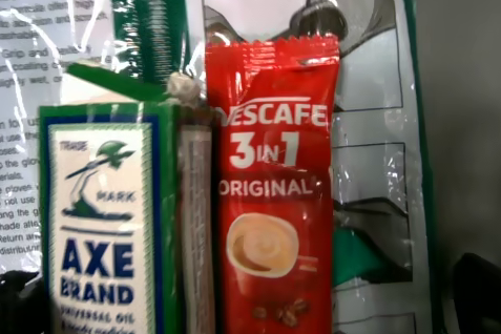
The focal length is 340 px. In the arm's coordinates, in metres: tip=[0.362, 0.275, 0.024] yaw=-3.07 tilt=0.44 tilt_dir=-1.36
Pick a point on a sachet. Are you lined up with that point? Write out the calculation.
Sachet: at (274, 183)
Going straight down, the gripper lands at: (276, 273)
Offset right in the picture ≈ 0.000 m
Offset up in the picture ≈ 0.026 m
Picture right, in the arm's axes = (cos(yaw), sin(yaw)) = (cos(-3.07), sin(-3.07)) = (-0.997, -0.072)
Picture up, in the arm's axes = (-sin(yaw), cos(yaw)) = (0.072, -0.997)
Move = offset right × picture right + offset up × picture up = 0.000 × (-0.997, -0.072) + 0.026 × (0.072, -0.997) = (0.002, -0.026) m
Target = tip + move = (0.362, 0.275) + (0.002, -0.026) = (0.364, 0.249) m
Distance to move = √(0.002² + (-0.026)²) = 0.026 m
Lined up (within 0.02 m)? 0.026 ≥ 0.02, so no
